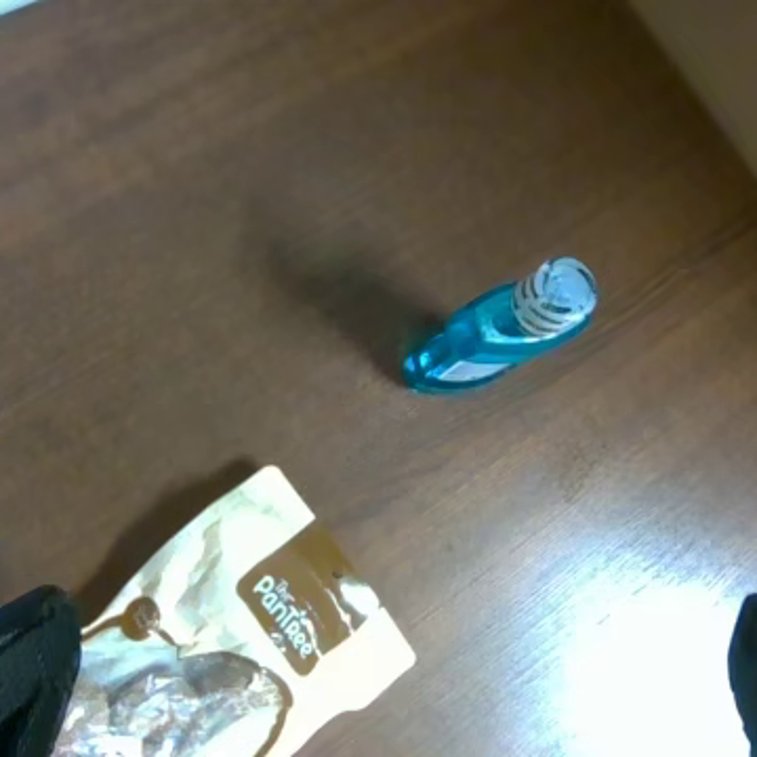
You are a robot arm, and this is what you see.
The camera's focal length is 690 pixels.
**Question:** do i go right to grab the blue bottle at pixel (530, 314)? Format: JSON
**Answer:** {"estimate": true}

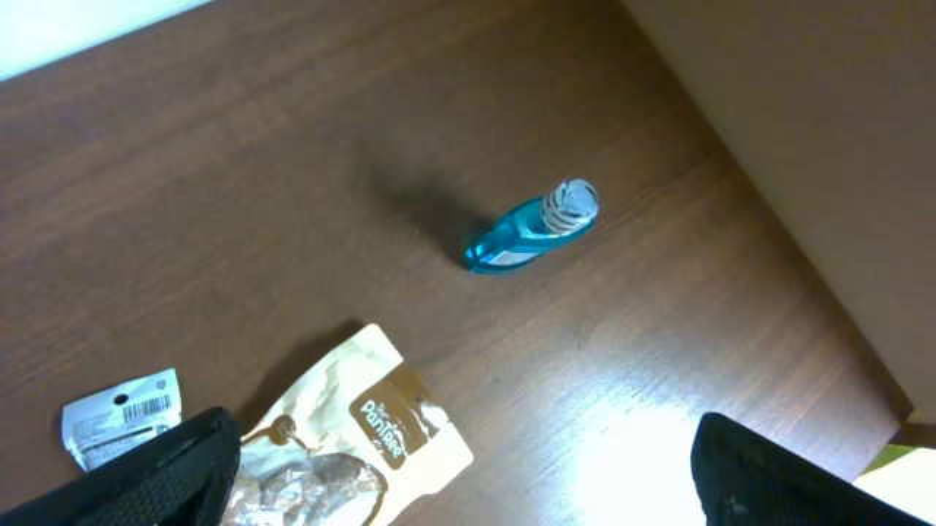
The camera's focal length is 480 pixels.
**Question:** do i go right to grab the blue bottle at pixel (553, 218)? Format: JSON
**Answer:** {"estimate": true}

